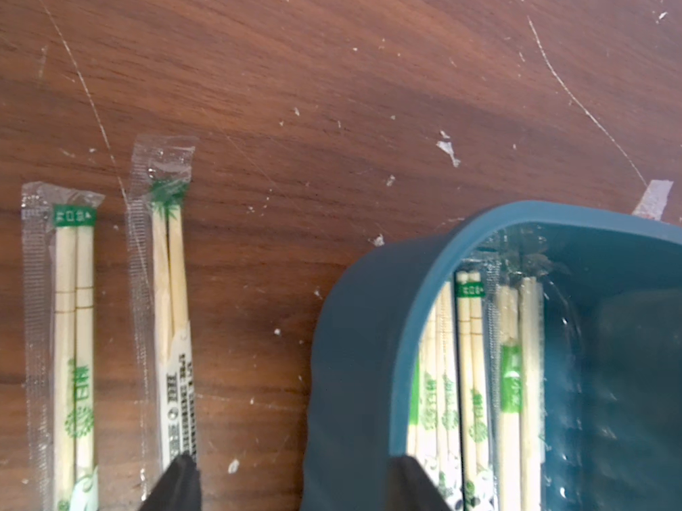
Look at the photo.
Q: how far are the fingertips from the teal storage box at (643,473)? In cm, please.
Approx. 19.3 cm
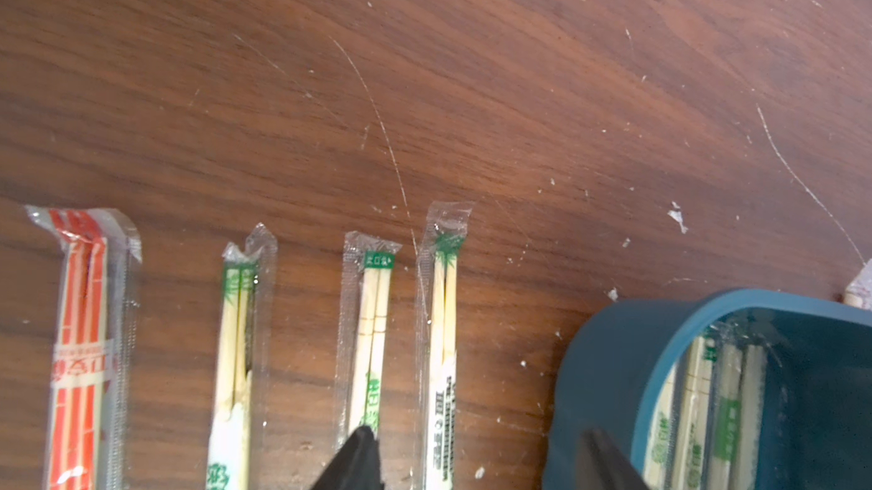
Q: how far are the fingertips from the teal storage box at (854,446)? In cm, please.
Approx. 22.3 cm
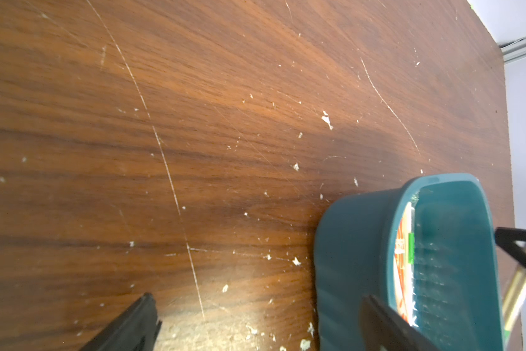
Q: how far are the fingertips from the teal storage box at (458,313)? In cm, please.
Approx. 23.1 cm
